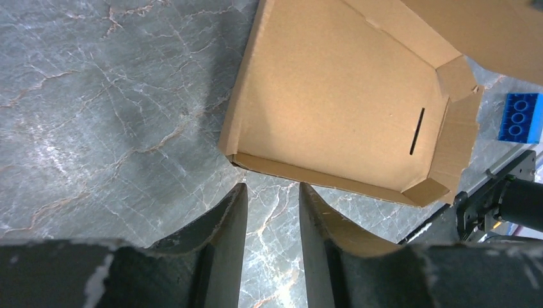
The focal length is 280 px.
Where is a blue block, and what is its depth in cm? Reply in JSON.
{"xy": [521, 128], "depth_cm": 35.6}
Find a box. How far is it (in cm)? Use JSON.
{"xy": [356, 92], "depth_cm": 23.2}
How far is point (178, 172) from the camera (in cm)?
17.4
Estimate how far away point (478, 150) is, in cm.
35.7
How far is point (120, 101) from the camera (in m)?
0.152
